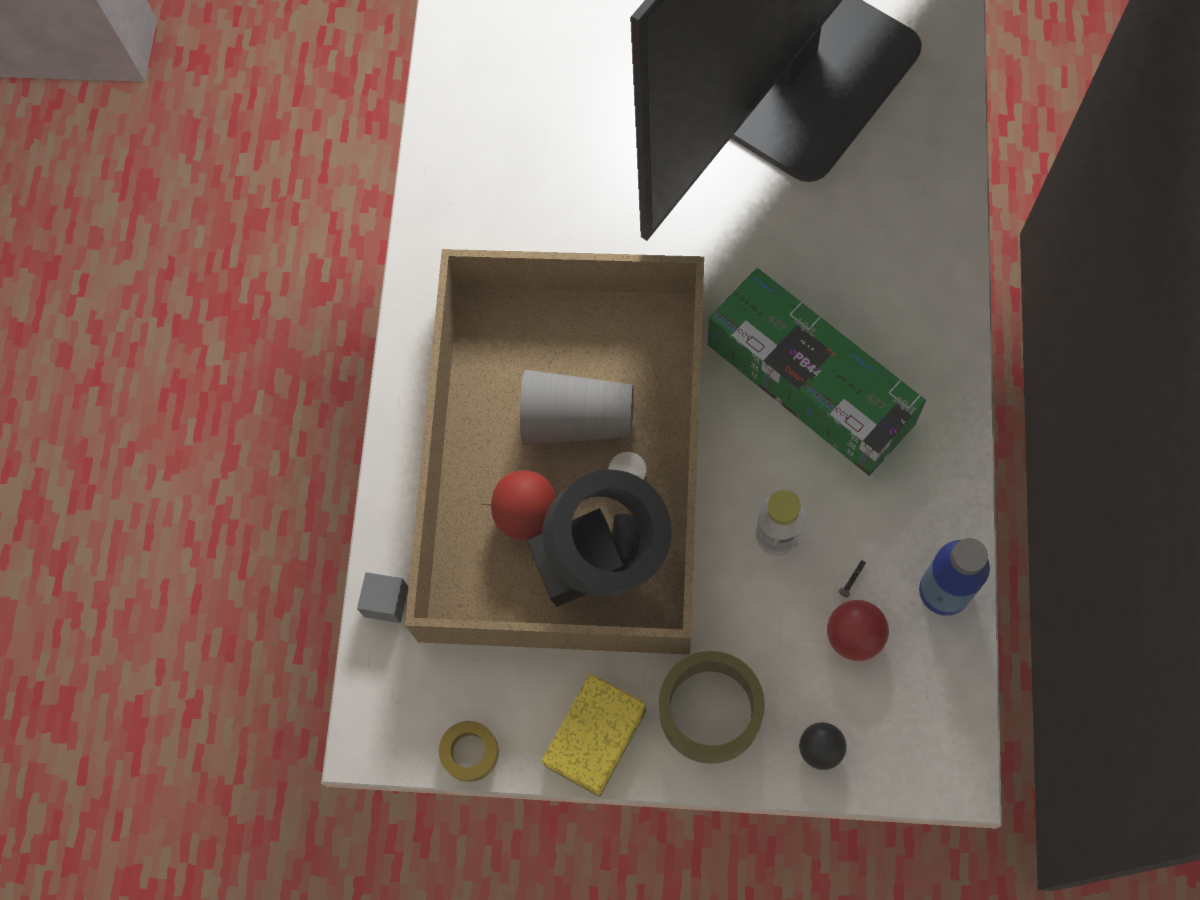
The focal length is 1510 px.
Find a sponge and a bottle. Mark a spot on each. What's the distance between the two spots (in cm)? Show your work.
Sponge: pixel (594, 734), depth ≈ 137.8 cm
Bottle: pixel (780, 523), depth ≈ 137.4 cm
Gap in the image plane ≈ 25.7 cm
Depth gap = 137.8 − 137.4 = 0.4 cm
Total distance = √(gap in the image plane² + depth gap²) = √(25.7² + 0.4²) = 25.7 cm
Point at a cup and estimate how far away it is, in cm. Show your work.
Position in the image: (573, 409)
Edges: (520, 407), (632, 407)
Size in the image = 632 − 520 = 112 px
True size ≈ 10.7 cm
Distance = focal length × true size ÷ size in the image = 1510 × 10.7 ÷ 112 = 144.3 cm
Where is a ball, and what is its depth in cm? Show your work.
Position in the image: (822, 746)
Edges: (799, 746), (846, 746)
Size in the image = 846 − 799 = 47 px
True size ≈ 4.2 cm
Distance = focal length × true size ÷ size in the image = 1510 × 4.2 ÷ 47 = 134.9 cm
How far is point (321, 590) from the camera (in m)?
2.193
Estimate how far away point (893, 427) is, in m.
1.418
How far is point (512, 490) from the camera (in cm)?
141.7
